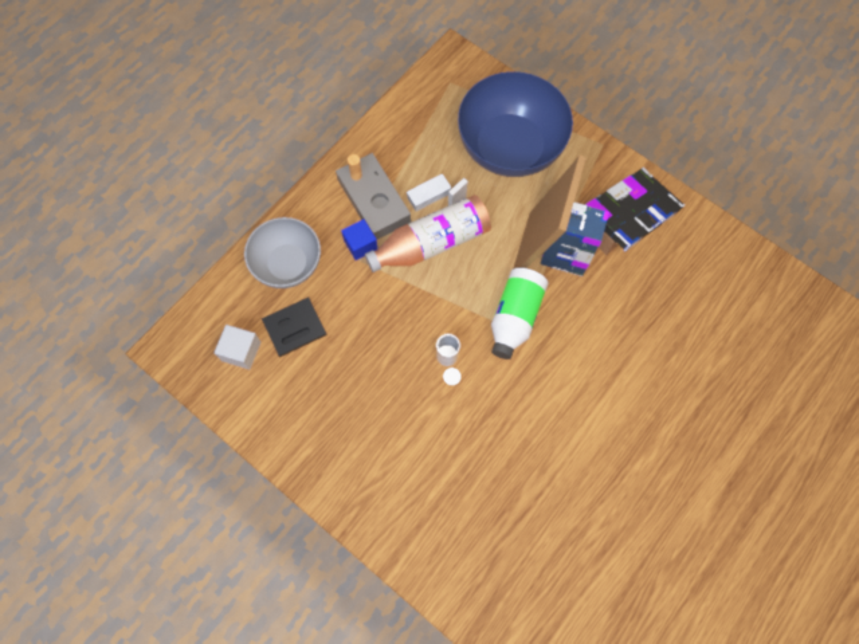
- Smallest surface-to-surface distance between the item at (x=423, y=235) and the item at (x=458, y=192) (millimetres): 7 mm
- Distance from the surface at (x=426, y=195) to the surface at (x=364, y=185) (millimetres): 97 mm
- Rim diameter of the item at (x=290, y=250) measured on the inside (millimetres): 107 mm
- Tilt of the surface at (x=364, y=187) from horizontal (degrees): 1 deg
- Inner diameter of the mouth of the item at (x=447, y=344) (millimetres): 29 mm
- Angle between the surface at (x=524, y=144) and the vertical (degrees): 90 deg
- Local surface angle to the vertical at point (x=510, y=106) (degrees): 48 deg
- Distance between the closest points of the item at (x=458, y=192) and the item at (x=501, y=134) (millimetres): 35 mm
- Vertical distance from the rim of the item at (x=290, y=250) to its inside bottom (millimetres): 38 mm
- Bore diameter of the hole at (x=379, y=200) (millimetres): 27 mm
